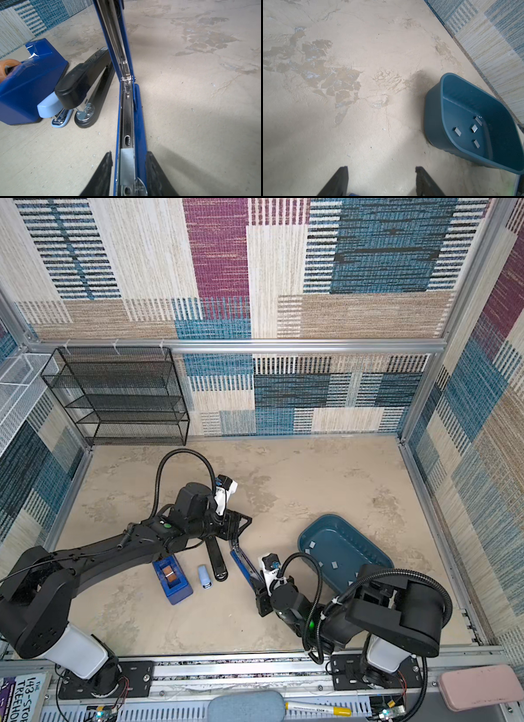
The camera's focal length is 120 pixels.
### Is the nearby teal bin at (436, 103) on the gripper's right or left side?
Right.

### How deep is the nearby teal bin at (436, 103) relative to the fingertips, in the gripper's pointing direction?
About 6.1 inches.

